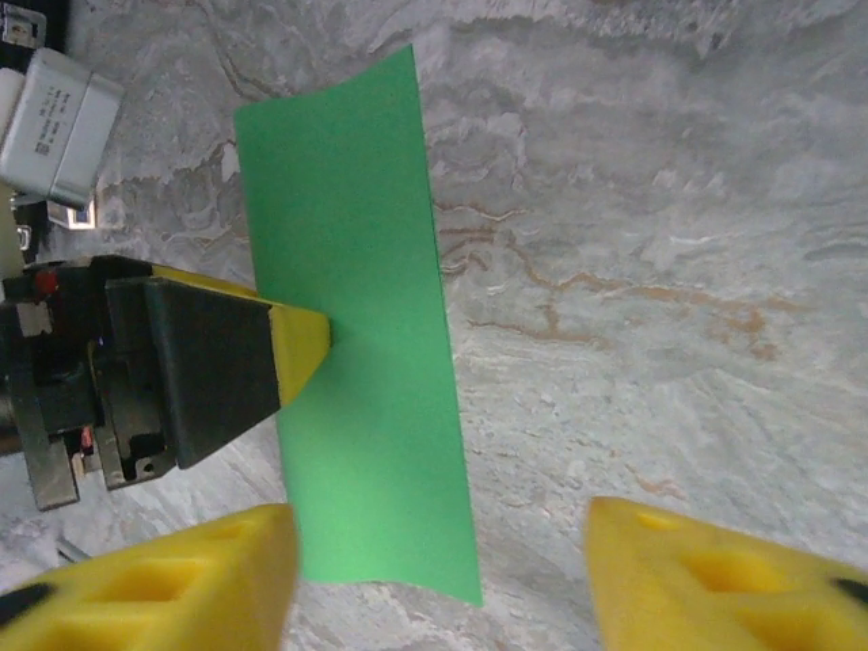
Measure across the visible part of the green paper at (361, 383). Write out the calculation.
Real size ≈ 20.1 cm
Endpoints: (324, 91), (386, 579)
Size in pixels = sqrt((386 - 324)^2 + (579 - 91)^2) = 492 px
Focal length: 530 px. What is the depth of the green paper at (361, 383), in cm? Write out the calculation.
Depth = focal length * real size / size in pixels = 530 * 20.1 / 492 = 21.7 cm
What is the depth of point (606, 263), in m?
0.141
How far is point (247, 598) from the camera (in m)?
0.072
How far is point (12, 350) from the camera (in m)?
0.141
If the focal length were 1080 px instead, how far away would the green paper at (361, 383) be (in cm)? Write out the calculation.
Depth = focal length * real size / size in pixels = 1080 * 20.1 / 492 = 44.1 cm
